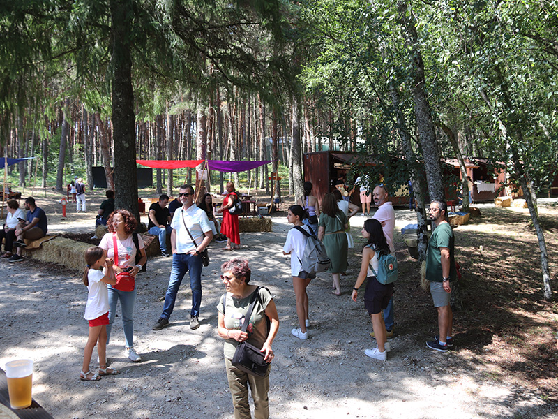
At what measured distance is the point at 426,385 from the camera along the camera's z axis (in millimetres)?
4176

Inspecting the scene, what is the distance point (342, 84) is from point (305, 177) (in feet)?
35.7

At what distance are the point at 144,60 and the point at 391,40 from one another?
564 centimetres

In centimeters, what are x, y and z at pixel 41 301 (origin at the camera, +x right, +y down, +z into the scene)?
(-358, 138, 667)

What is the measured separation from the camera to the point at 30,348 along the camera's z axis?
4.92m

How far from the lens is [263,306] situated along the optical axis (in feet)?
10.1

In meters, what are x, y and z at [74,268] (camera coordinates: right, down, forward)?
(-3.98, 1.15, 8.63)

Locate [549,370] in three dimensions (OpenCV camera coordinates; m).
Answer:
(2.87, 1.70, 4.70)

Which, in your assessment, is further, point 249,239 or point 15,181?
point 15,181

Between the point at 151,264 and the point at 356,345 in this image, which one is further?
the point at 151,264

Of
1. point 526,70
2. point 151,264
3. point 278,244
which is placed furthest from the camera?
point 278,244

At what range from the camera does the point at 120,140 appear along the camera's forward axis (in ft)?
33.2

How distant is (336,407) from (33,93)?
10.0 metres

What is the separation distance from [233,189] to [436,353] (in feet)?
21.0

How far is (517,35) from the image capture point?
5062mm

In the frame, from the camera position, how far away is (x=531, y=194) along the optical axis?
7.37 meters

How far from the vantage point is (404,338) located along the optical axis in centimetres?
531

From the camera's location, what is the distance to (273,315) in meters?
3.10

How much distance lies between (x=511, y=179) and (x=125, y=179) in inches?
313

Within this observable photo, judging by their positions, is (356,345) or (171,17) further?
(171,17)

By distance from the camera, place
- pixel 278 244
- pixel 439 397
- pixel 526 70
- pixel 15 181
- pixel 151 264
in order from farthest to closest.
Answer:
pixel 15 181 → pixel 278 244 → pixel 151 264 → pixel 526 70 → pixel 439 397

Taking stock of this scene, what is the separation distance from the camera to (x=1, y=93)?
32.5 ft

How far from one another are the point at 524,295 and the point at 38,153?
166 feet
